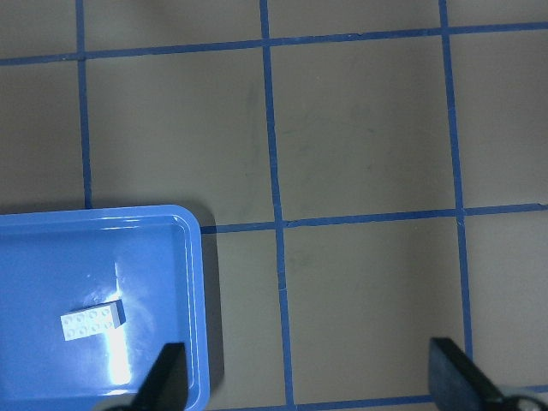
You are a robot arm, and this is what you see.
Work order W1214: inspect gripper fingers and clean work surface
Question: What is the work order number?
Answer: W1214

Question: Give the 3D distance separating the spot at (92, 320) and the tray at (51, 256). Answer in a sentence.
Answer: The direct distance between the spot at (92, 320) and the tray at (51, 256) works out to 10.2 centimeters.

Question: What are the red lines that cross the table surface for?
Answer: The lines are blue, not red; they form a grid.

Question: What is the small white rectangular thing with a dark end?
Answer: It looks like a small white block, possibly an eraser.

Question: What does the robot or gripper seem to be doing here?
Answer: It seems to be picking up or placing a small block in a tray, though the gripper isn't holding anything visible.

